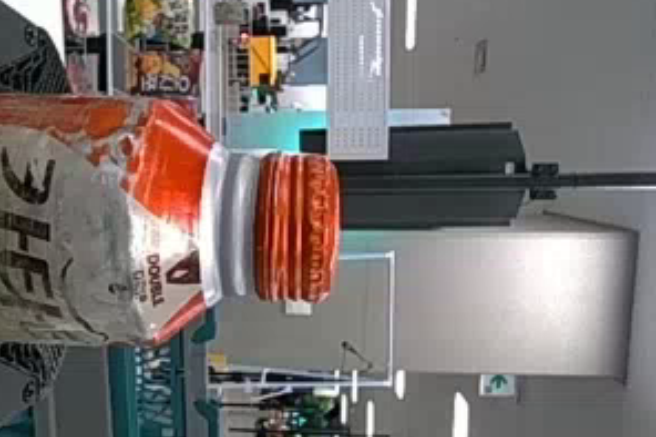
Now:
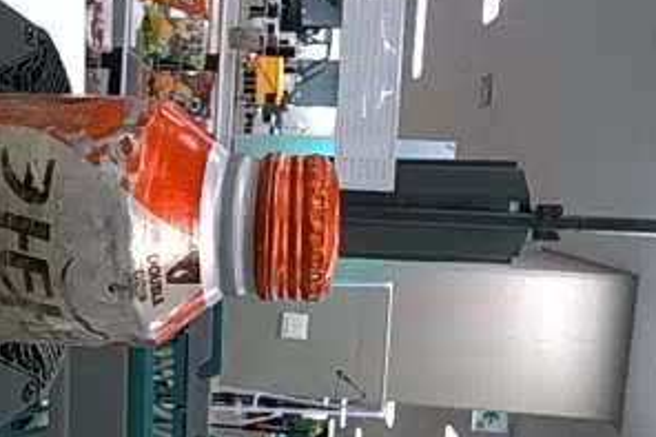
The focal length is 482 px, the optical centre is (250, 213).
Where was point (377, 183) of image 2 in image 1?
[372, 152]
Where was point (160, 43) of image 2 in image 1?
[145, 23]
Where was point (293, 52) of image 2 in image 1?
[285, 30]
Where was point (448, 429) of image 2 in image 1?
[457, 395]
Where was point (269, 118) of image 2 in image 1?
[264, 99]
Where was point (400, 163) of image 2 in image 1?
[393, 131]
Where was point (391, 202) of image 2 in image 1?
[386, 171]
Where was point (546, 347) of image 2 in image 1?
[549, 308]
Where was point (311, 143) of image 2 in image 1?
[305, 118]
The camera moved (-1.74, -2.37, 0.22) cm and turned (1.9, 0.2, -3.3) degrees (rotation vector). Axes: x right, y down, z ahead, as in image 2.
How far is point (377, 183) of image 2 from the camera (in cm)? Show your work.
Same point in image 1: (372, 152)
Lens distortion: small
Without the rotation = (372, 152) rotated by (-1.9, -0.2, 3.3) degrees = (373, 175)
Parallax in y = 175 - 183 = -8 px, too small to triangulate
Estimated depth ≈ 154.9 cm
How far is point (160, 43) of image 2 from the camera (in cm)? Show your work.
Same point in image 1: (145, 23)
Lens distortion: small
Without the rotation = (145, 23) rotated by (-1.9, -0.2, 3.3) degrees = (155, 35)
Parallax in y = 35 - 43 = -8 px, too small to triangulate
Estimated depth ≈ 148.0 cm
